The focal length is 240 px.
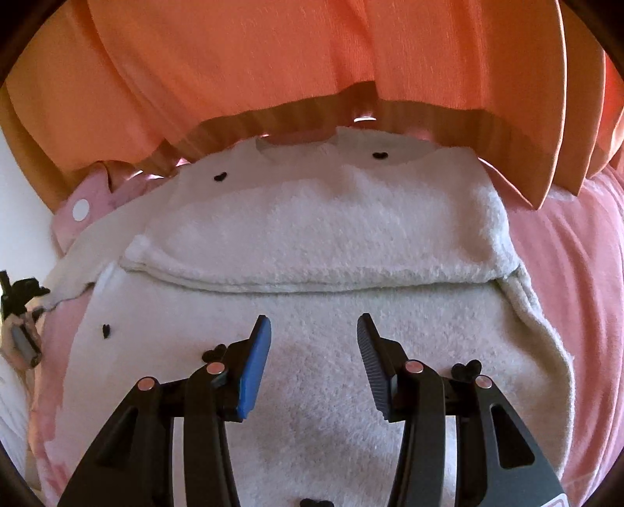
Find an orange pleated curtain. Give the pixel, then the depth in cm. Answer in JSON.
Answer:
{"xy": [312, 58], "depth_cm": 23.1}

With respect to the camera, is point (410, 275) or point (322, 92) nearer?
point (410, 275)

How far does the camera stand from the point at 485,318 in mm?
134

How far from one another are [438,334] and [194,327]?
0.19 m

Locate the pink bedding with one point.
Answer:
(577, 296)

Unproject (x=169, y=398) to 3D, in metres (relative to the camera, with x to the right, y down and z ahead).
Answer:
(-0.050, 0.049, 0.064)

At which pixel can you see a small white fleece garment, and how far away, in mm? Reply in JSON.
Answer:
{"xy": [312, 241], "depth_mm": 214}

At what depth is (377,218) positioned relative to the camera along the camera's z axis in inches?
8.54

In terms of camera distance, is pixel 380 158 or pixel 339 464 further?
pixel 380 158

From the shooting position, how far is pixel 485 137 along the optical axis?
0.20 meters

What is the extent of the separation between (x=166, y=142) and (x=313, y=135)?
0.904 feet

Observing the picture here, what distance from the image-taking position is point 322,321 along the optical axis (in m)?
0.17

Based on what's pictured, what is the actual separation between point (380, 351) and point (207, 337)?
0.14 meters

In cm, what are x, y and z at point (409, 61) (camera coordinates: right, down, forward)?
(11.2, -22.0, 18.6)

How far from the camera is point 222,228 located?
0.830 ft

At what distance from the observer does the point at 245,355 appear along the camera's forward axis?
86mm

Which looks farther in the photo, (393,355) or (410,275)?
(410,275)

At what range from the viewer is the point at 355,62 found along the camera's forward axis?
0.22 meters

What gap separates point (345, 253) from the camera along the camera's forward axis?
19.5 centimetres

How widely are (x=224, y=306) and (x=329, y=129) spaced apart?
294 mm
